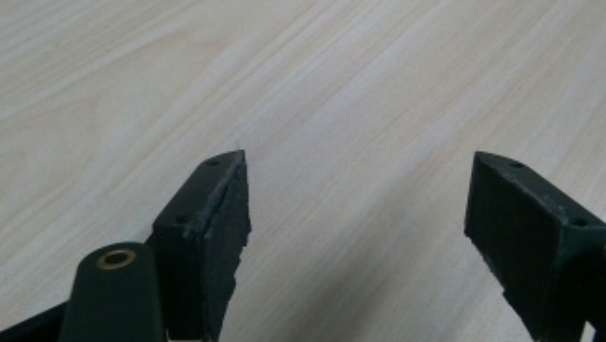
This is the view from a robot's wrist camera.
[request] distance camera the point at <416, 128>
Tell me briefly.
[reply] Its depth is about 156 mm.
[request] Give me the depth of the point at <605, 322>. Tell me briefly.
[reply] That's 63 mm.
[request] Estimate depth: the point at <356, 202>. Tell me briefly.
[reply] 143 mm from the camera.
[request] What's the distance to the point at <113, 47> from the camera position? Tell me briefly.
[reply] Somewhere near 169 mm.
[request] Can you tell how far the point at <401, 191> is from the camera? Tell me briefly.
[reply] 145 mm from the camera.
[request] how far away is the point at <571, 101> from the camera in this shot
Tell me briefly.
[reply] About 163 mm.
